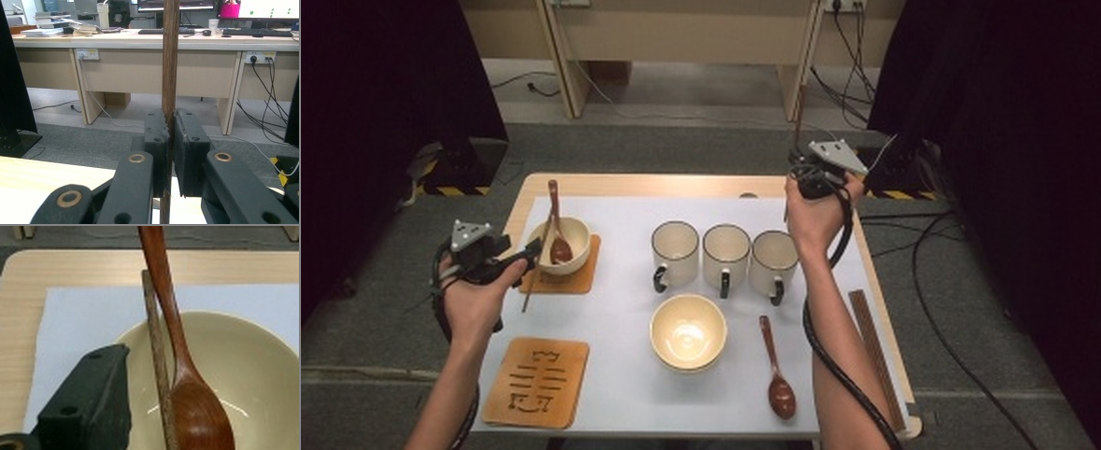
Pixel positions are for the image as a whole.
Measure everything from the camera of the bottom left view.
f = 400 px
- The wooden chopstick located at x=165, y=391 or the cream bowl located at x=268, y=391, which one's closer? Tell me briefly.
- The wooden chopstick is closer.
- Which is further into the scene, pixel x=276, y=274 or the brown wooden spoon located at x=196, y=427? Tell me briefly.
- Farther: pixel x=276, y=274
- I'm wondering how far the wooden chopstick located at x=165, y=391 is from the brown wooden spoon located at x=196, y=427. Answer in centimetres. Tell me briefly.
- The distance is about 4.2 centimetres.
